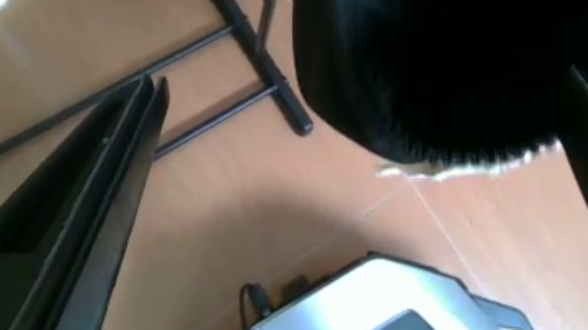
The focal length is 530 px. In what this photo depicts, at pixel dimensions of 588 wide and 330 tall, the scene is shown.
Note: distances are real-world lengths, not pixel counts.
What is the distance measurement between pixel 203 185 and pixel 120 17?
0.436 meters

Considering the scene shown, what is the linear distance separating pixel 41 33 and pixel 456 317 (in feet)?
3.359

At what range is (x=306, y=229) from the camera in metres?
1.156

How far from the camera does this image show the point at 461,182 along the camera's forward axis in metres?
1.222

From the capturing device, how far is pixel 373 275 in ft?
2.974

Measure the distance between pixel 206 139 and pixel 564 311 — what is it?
875mm

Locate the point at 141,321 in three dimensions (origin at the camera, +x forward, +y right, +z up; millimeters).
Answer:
(1079, -296, -300)

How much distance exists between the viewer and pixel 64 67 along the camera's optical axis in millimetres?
1165

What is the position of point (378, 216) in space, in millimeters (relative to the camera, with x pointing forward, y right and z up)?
(1180, 185, -111)

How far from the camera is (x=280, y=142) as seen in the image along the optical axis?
1190 millimetres

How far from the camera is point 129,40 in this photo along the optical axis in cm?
119.7

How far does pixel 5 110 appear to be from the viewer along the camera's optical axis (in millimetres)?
1130

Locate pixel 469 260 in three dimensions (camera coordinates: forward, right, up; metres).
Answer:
(1.182, 0.388, -0.209)

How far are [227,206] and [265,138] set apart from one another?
171mm

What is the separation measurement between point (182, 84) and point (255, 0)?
272mm

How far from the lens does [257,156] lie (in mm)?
1178

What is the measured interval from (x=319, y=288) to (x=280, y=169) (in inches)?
12.97

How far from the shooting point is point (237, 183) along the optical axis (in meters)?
1.159
